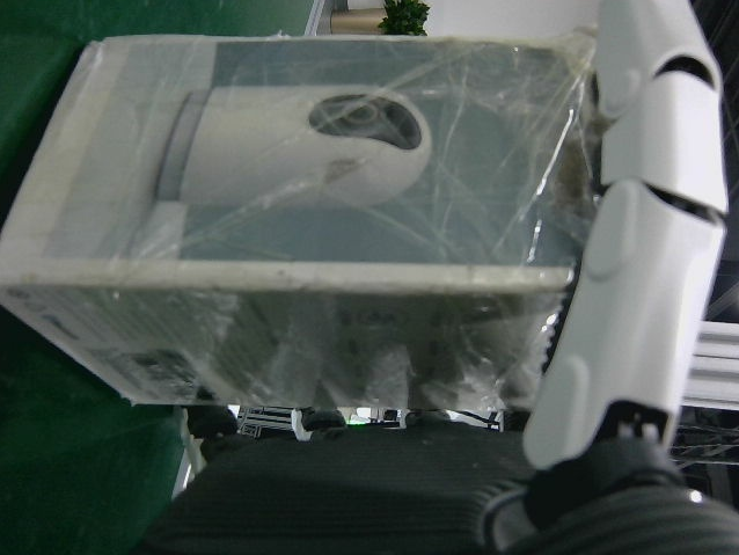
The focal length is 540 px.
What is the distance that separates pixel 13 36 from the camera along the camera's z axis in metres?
0.095

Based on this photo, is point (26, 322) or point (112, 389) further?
point (112, 389)

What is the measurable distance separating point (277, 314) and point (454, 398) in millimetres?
60

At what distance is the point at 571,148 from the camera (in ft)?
0.308

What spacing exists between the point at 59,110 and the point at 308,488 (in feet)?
0.277

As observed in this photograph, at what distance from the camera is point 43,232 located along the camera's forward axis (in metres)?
0.094

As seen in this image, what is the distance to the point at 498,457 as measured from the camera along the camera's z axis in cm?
9.1

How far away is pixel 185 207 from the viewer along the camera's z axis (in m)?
0.096

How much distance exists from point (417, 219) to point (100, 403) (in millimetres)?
108

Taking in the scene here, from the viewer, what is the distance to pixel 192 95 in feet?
0.345

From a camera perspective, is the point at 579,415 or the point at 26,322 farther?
the point at 26,322

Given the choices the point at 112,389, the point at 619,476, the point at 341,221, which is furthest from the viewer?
the point at 112,389

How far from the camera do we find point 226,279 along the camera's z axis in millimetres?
90

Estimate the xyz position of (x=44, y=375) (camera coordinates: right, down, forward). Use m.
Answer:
(-0.074, 0.023, 0.123)

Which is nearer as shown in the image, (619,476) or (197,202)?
(619,476)

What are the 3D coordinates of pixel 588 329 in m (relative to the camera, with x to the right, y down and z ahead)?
(0.031, 0.007, 0.075)

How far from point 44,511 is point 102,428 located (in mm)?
26

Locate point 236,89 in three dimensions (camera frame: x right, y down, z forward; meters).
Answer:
(-0.026, -0.037, 0.106)

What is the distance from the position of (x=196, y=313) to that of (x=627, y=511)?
0.248 feet

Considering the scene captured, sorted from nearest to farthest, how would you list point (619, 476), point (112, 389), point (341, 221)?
point (619, 476), point (341, 221), point (112, 389)

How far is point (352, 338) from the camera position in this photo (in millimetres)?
107

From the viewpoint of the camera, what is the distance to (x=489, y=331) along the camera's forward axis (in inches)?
4.01

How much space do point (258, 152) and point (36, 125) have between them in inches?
1.84
